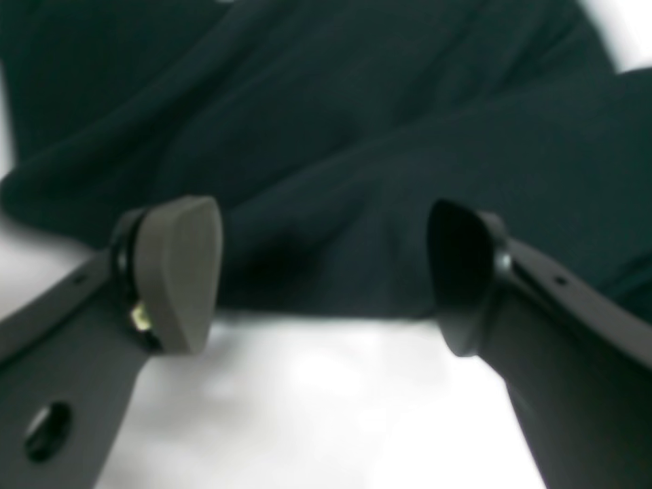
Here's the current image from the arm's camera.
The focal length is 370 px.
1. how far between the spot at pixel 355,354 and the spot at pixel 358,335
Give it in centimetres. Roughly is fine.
1 cm.
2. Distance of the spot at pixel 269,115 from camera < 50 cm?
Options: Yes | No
Yes
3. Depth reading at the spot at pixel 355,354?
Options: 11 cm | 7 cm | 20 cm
20 cm
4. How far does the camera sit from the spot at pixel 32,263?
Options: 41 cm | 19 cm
19 cm
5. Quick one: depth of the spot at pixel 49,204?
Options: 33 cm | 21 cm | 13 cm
21 cm
